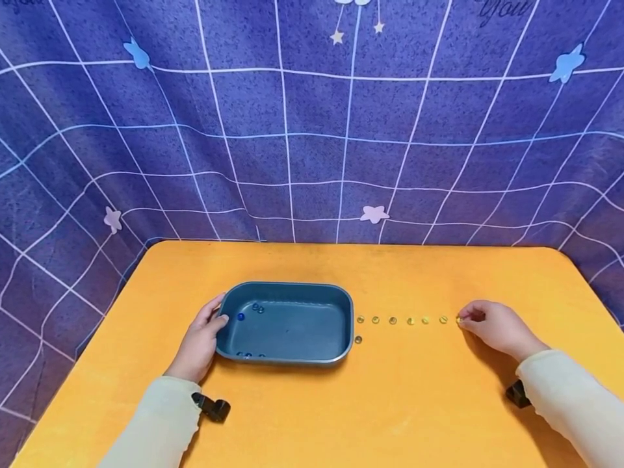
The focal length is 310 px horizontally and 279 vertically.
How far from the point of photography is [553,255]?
2.295 feet

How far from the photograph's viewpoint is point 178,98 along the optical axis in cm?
48.9

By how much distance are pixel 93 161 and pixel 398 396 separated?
0.725 m

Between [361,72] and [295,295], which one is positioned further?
[295,295]

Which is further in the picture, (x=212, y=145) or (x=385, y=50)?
(x=212, y=145)

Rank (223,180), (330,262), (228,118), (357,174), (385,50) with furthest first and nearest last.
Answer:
(330,262) → (223,180) → (357,174) → (228,118) → (385,50)

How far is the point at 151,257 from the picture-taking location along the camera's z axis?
0.758 meters

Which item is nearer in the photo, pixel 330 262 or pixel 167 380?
pixel 167 380

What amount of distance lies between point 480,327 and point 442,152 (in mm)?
337

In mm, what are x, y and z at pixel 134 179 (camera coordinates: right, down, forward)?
(-373, -126, 652)

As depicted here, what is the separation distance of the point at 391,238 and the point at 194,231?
485mm

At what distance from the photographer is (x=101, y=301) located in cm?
62.8

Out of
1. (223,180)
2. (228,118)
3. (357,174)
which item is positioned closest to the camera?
(228,118)

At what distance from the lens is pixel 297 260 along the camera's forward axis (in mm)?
732

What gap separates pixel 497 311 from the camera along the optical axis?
512 millimetres

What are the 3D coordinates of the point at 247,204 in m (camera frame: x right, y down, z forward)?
(-0.136, -0.070, 0.656)

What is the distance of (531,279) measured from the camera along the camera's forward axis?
644mm

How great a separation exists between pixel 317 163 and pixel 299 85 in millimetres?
155

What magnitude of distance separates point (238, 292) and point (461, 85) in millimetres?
526

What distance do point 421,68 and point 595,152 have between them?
1.322ft

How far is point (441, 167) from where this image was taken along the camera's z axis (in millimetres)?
550

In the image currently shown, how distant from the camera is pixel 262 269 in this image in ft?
2.328

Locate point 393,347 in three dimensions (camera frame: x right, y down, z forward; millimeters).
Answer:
(148, 228, 564)
